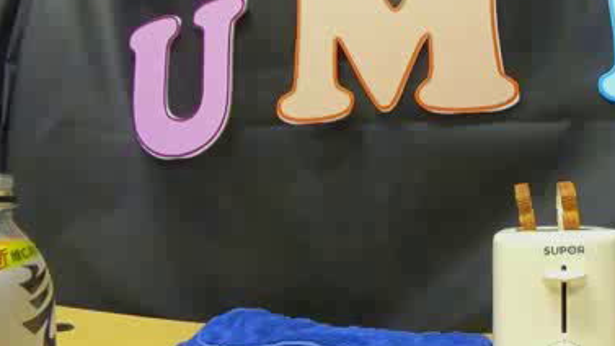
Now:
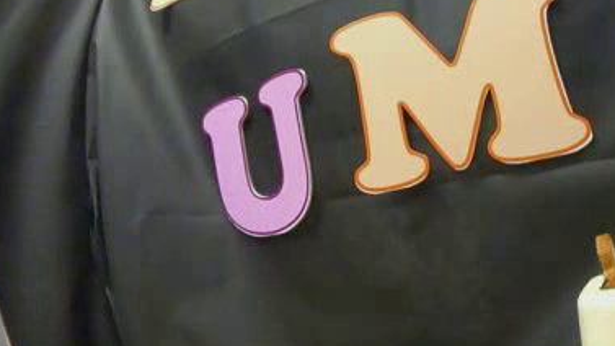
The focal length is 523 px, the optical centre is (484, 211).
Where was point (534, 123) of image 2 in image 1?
[465, 77]
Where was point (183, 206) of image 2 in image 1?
[93, 120]
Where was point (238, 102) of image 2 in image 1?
[172, 21]
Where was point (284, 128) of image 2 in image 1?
[213, 51]
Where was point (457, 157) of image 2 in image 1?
[383, 98]
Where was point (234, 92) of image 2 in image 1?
[169, 11]
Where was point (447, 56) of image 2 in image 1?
[393, 1]
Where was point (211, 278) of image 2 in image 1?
[108, 197]
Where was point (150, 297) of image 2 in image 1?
[43, 215]
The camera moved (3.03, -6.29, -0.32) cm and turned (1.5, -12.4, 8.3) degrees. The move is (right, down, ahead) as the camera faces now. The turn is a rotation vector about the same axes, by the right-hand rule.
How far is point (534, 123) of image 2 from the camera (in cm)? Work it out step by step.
In image 1: (465, 77)
Lens distortion: too large to triangulate
Estimated depth ≈ 77.6 cm
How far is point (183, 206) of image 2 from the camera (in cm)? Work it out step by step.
In image 1: (93, 120)
Lens distortion: too large to triangulate
Estimated depth ≈ 92.2 cm
